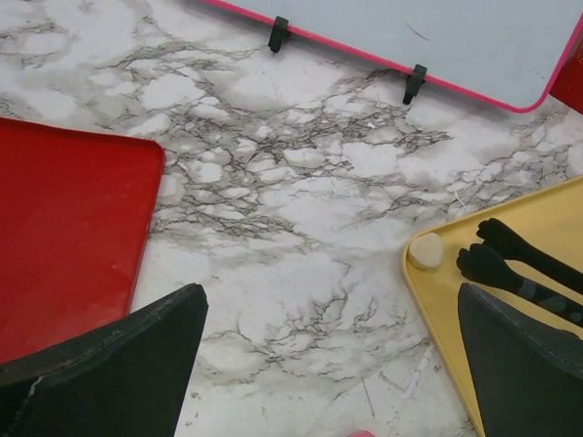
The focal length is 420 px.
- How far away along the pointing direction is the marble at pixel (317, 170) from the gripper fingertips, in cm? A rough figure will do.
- 23cm.
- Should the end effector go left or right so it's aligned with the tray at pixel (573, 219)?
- Right.
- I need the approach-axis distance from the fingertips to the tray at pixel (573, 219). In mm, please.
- 223mm.
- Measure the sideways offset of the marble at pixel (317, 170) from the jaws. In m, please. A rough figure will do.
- 0.02m to the left.
